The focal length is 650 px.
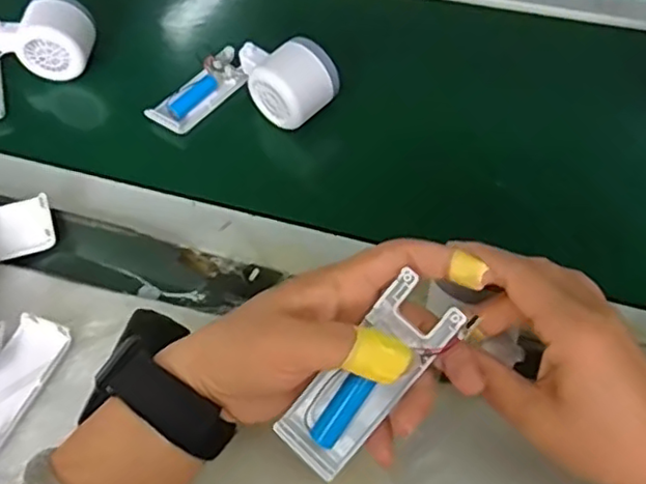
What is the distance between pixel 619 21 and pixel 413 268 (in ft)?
1.381

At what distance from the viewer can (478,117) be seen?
636 millimetres

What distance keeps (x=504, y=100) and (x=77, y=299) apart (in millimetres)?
424

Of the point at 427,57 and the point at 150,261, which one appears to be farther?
the point at 427,57

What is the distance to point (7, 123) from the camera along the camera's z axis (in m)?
0.606

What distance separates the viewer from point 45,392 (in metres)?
0.426

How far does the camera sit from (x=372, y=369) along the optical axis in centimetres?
29.0

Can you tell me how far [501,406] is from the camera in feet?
0.997

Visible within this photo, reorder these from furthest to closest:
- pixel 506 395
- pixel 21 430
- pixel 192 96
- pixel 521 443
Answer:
pixel 192 96 > pixel 21 430 > pixel 521 443 > pixel 506 395

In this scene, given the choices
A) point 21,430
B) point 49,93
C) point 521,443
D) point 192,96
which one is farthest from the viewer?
point 49,93

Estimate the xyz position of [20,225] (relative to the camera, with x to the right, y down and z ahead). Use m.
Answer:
(-0.221, -0.012, 0.496)

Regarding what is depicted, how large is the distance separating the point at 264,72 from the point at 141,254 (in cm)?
17.1

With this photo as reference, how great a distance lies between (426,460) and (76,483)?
184 mm

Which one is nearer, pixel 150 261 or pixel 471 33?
pixel 150 261

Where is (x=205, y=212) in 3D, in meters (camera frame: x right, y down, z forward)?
(-0.088, -0.022, 0.501)

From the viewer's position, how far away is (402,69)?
64.8 cm

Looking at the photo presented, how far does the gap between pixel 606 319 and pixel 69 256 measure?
0.379 meters

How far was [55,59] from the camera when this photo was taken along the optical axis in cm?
59.4

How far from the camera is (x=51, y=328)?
44.2cm

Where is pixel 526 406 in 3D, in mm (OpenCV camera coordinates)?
(95, 77, 297)

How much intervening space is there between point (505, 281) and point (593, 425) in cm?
7.4

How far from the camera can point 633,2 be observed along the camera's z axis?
59.3 cm
